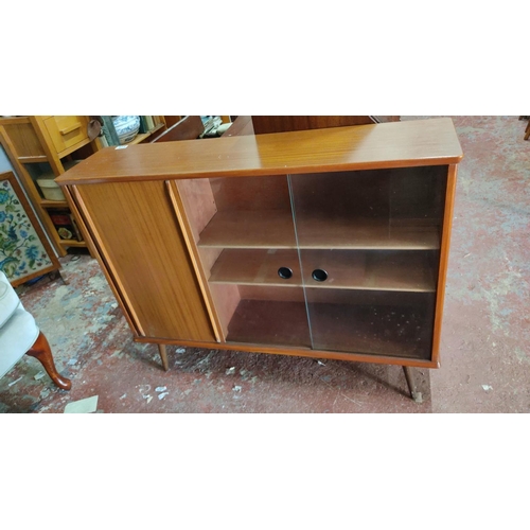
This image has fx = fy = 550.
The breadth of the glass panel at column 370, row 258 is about 0.5 metres.
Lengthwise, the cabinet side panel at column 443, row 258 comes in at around 0.6 metres.
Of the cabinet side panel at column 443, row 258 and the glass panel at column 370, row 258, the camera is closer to the cabinet side panel.
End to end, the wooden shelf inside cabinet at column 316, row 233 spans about 0.8 metres.
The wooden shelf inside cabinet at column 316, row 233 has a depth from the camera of 1.8 metres.
